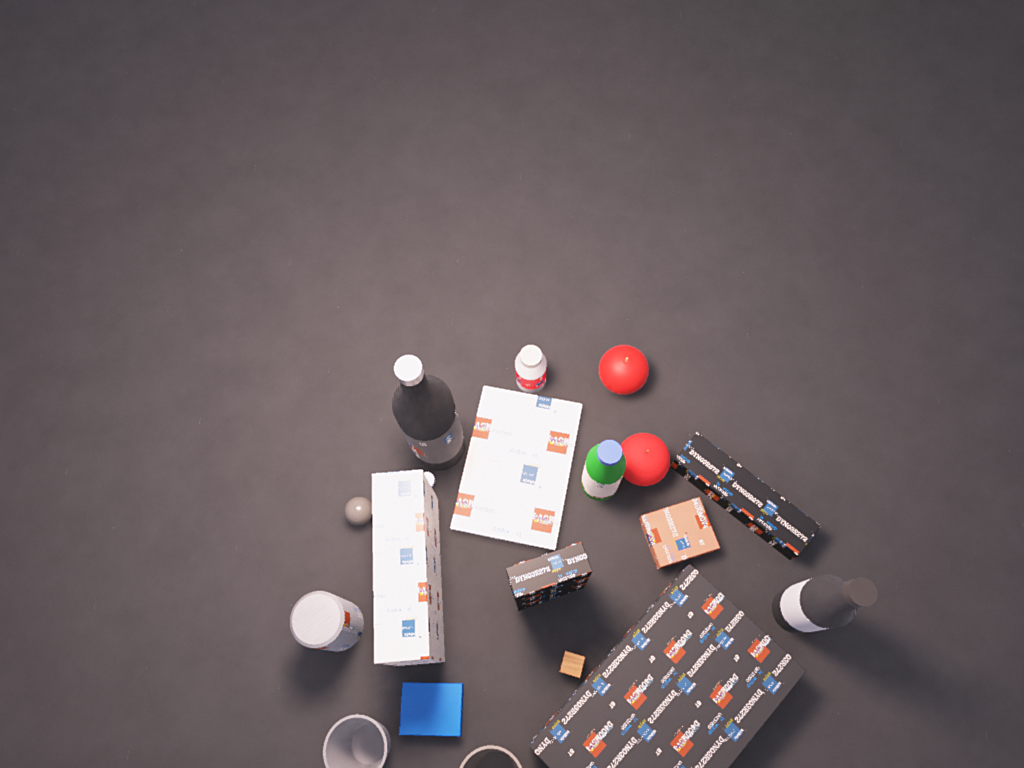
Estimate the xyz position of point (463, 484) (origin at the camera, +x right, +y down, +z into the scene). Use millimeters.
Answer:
(-69, 142, 1092)

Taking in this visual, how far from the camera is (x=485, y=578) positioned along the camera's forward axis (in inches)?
41.62

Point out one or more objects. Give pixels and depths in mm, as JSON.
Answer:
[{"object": "bottle", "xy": [821, 603], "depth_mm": 878}]

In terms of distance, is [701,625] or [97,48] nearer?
[701,625]

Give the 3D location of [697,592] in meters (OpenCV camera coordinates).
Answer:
(0.237, 0.267, 0.986)

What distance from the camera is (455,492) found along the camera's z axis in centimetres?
110.1

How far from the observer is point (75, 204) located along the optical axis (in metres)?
1.30

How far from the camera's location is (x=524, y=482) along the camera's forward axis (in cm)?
109.1

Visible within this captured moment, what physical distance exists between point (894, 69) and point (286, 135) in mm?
1067

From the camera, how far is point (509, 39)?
4.587 feet

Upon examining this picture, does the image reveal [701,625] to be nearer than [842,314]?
Yes

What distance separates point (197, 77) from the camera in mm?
1387

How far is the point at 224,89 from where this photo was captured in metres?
1.38

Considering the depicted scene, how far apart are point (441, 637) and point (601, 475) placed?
29.7 cm

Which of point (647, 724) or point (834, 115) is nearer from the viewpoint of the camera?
point (647, 724)

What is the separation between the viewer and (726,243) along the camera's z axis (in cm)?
123.4

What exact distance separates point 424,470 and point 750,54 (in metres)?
0.93

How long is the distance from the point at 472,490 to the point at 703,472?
1.055ft
